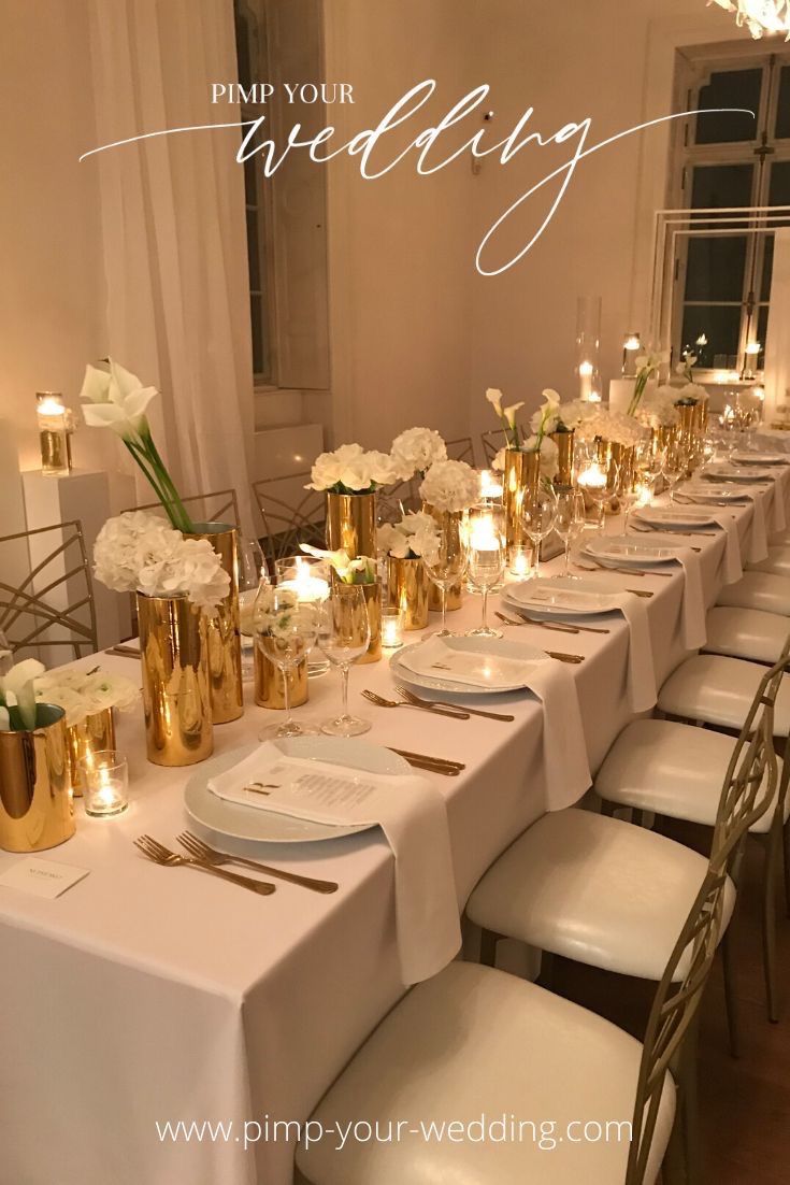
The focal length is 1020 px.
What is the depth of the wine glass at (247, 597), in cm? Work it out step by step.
Opposite edges: (254, 540), (254, 683)
Real size ≈ 29.2 cm
Size in pixels = 683 − 540 = 143 px
Distance from the camera = focal length × real size ÷ size in pixels = 1020 × 29.2 ÷ 143 = 208.3 cm
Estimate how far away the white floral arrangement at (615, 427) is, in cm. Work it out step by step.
Opposite edges: (575, 426), (646, 437)
Real size ≈ 23.0 cm
Size in pixels = √((646 − 575)² + (437 − 426)²) = 72 px
Distance from the camera = focal length × real size ÷ size in pixels = 1020 × 23.0 ÷ 72 = 325.8 cm
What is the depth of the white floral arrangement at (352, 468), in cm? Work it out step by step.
Opposite edges: (309, 476), (397, 477)
Real size ≈ 16.9 cm
Size in pixels = √((397 − 309)² + (477 − 476)²) = 88 px
Distance from the camera = focal length × real size ÷ size in pixels = 1020 × 16.9 ÷ 88 = 195.9 cm
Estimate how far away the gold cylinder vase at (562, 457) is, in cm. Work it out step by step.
Opposite edges: (563, 428), (563, 486)
Real size ≈ 17.8 cm
Size in pixels = 486 − 428 = 58 px
Distance from the camera = focal length × real size ÷ size in pixels = 1020 × 17.8 ÷ 58 = 313.0 cm
